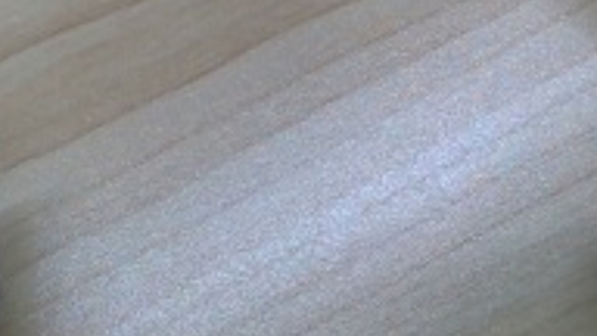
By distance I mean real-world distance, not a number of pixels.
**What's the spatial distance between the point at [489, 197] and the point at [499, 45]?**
2.9 cm

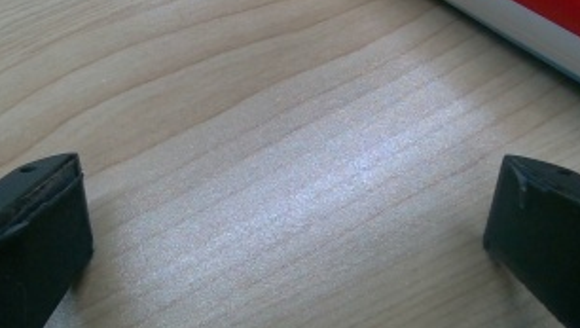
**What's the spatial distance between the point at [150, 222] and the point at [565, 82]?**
12.5 cm

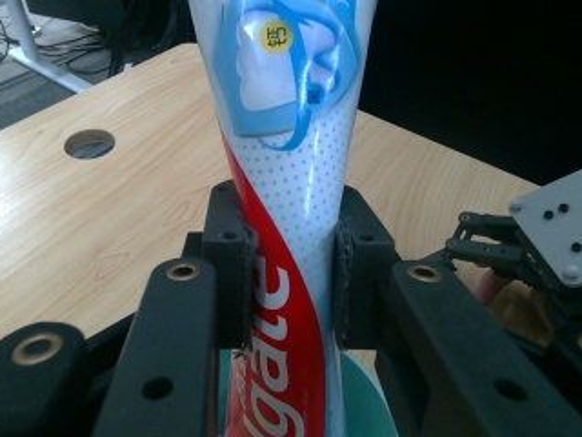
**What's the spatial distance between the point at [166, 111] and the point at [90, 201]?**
15.3 cm

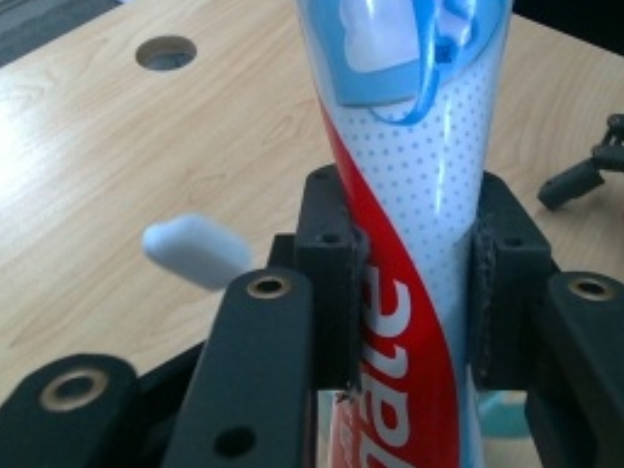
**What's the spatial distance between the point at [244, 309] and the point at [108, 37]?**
45.7 cm

